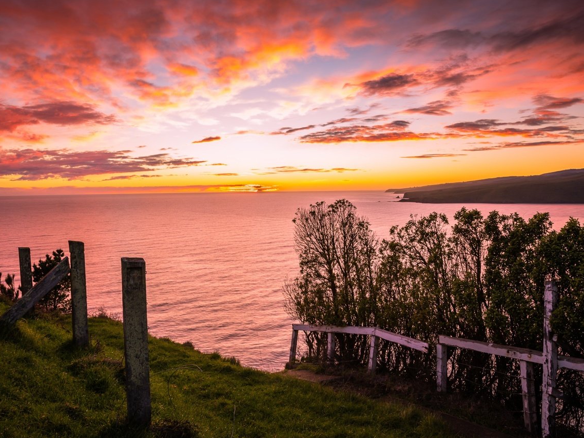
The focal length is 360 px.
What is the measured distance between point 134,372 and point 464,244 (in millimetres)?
11235

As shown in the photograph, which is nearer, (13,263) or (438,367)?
(438,367)

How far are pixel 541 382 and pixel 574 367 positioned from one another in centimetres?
197

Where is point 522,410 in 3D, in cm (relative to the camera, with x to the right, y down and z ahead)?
(623, 520, 971)

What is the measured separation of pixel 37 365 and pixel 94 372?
0.97m

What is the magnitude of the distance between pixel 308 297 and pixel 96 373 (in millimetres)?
12512

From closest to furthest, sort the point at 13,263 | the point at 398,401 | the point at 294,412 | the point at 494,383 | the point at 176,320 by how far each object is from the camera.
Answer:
the point at 294,412 → the point at 398,401 → the point at 494,383 → the point at 176,320 → the point at 13,263

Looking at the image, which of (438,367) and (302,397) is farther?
(438,367)

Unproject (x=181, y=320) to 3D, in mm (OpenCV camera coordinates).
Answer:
(-10611, 9760, 34493)

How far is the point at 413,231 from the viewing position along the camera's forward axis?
1441 centimetres

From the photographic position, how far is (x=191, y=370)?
37.1 feet

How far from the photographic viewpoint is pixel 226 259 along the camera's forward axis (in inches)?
2549

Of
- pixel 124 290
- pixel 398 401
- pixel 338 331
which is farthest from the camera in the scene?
pixel 338 331

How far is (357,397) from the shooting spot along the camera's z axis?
9.63m

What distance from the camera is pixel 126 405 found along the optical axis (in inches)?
246

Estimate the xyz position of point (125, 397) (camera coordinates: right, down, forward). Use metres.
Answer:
(-3.06, 3.29, 6.62)

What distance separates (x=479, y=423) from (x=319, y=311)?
9488 millimetres

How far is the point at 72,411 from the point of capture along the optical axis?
5580 millimetres

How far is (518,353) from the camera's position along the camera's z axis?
937cm

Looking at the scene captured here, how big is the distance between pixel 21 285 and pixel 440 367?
13898 millimetres

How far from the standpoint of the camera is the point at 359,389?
11242 mm

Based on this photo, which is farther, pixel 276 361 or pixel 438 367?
pixel 276 361

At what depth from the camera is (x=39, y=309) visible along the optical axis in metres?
12.6
